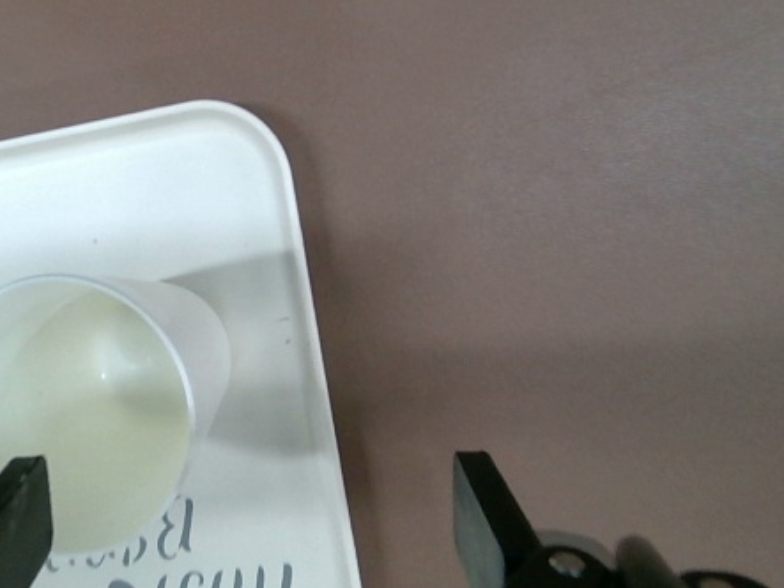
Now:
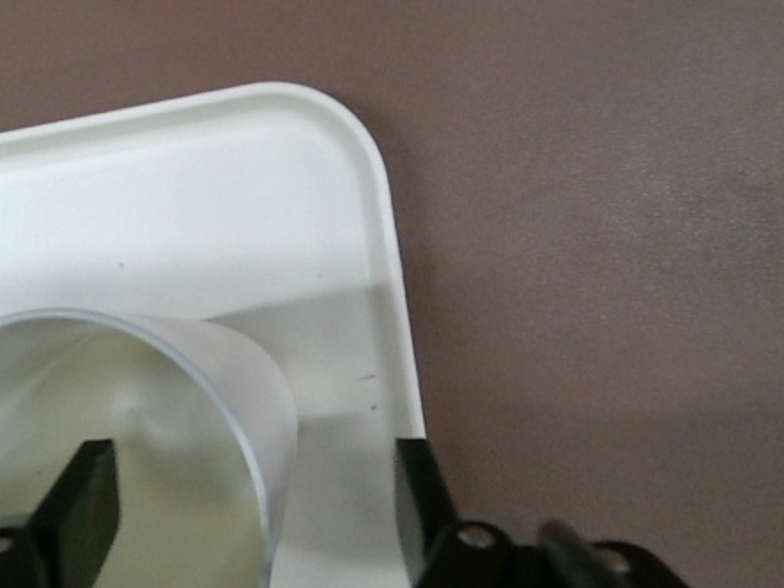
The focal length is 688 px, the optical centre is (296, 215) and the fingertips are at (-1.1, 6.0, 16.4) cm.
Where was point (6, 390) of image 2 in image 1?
[15, 335]
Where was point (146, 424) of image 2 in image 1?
[118, 357]
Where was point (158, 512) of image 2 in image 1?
[127, 424]
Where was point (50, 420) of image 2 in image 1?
[47, 357]
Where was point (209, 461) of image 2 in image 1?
[163, 383]
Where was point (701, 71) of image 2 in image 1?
[523, 85]
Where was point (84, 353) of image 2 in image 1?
[71, 306]
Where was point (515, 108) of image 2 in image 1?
[388, 114]
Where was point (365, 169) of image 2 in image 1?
[274, 164]
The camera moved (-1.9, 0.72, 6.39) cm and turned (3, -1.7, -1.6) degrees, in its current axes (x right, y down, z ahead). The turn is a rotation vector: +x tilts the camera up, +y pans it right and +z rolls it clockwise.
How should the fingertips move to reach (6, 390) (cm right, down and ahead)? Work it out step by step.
In image 1: (15, 335)
Lens distortion: small
Corrected for the turn = (15, 335) rotated by (-3, 1.7, 1.6) degrees = (32, 363)
Disparity in y = 363 - 390 = -27 px
Pixels from centre = 363 - 215 = 148 px
Depth = (focal length * move down - pixels from centre * move ahead) / disparity = (688 * 0.72 - 148 * 6.39) / (-27) = (495.36 - 945.72) / (-27) = -450.36 / (-27) = 16.7 cm
Right of the camera = (x - centre x) * depth / focal length = (6 - 296) * 16.7 / 688 = -7.0 cm
Down from the camera = (y - centre y) * depth / focal length = (390 - 215) * 16.7 / 688 = 4.2 cm
From the fingertips = (right, down, depth) - fingertips = (-7.0, 4.2, 16.7) - (-1.1, 6.0, 16.4) = (-5.9, -1.8, 0.3) cm
Would the fingertips close on that exact spot? no
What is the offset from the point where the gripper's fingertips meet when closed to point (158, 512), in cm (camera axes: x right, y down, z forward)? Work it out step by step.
In image 1: (127, 424)
Lens distortion: small
Corrected for the turn = (127, 424) rotated by (-3, 1.7, 1.6) degrees = (139, 458)
Disparity in y = 458 - 512 = -54 px
Pixels from centre = 458 - 215 = 243 px
Depth = (focal length * move down - pixels from centre * move ahead) / disparity = (688 * 0.72 - 243 * 6.39) / (-54) = (495.36 - 1552.77) / (-54) = -1057.41 / (-54) = 19.6 cm
Right of the camera = (x - centre x) * depth / focal length = (158 - 296) * 19.6 / 688 = -3.9 cm
Down from the camera = (y - centre y) * depth / focal length = (512 - 215) * 19.6 / 688 = 8.5 cm
From the fingertips = (right, down, depth) - fingertips = (-3.9, 8.5, 19.6) - (-1.1, 6.0, 16.4) = (-2.8, 2.5, 3.2) cm
Would the fingertips close on that exact spot? no
